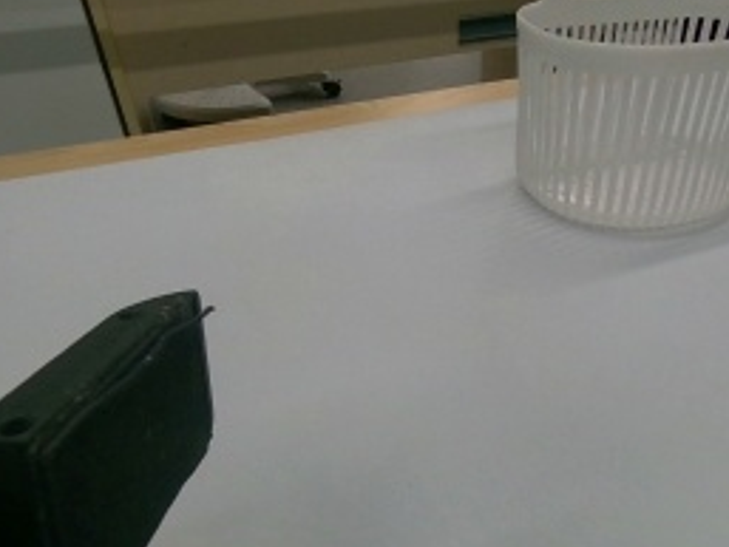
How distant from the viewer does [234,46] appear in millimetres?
1393

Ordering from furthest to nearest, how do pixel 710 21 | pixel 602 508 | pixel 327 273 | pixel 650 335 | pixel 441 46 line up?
1. pixel 441 46
2. pixel 710 21
3. pixel 327 273
4. pixel 650 335
5. pixel 602 508

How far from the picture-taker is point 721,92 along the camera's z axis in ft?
0.84

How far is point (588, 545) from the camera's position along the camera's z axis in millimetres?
170

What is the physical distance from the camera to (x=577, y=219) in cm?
30.7

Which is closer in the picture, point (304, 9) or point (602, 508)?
point (602, 508)

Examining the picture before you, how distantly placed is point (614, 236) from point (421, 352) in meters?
0.13

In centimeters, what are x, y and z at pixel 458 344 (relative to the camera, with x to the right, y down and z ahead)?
(3.8, 2.9, 24.5)

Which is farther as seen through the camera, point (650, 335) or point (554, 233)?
point (554, 233)

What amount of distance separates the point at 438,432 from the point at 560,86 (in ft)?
0.54

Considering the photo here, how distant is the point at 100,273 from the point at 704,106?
0.950ft

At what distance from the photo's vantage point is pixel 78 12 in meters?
1.24

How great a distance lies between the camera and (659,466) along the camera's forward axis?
0.622ft

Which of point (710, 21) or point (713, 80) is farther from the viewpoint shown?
point (710, 21)

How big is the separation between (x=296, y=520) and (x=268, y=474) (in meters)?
0.02

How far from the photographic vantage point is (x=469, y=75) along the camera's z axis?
2.19 m

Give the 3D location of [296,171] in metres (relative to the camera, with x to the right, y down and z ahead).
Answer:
(-0.040, -0.062, 0.383)

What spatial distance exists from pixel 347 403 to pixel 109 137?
1.32 m

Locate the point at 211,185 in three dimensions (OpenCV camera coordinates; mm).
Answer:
(-89, -52, 375)

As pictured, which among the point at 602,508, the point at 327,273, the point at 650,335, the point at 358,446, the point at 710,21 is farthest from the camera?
the point at 710,21

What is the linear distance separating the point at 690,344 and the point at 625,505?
0.283ft

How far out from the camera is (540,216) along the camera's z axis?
321 millimetres

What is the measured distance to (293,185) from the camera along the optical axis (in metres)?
0.37
